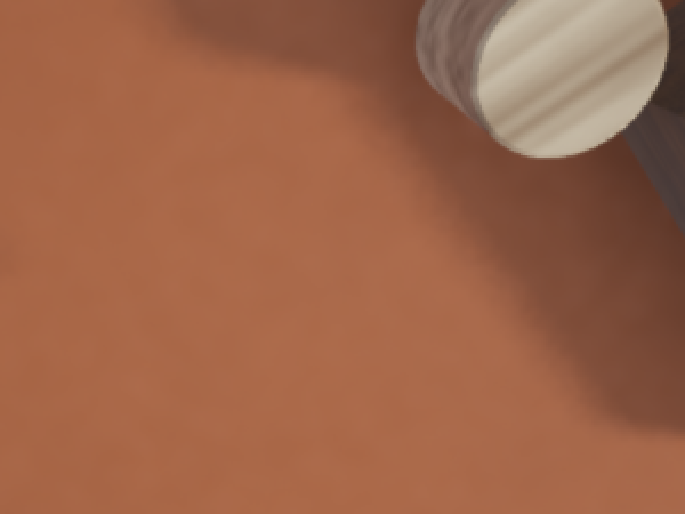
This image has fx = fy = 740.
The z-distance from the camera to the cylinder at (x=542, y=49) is 94 millimetres.
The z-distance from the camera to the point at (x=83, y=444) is 140 millimetres.
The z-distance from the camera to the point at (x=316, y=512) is 157 millimetres.
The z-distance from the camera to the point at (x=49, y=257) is 121 millimetres.
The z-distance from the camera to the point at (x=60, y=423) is 137 millimetres.
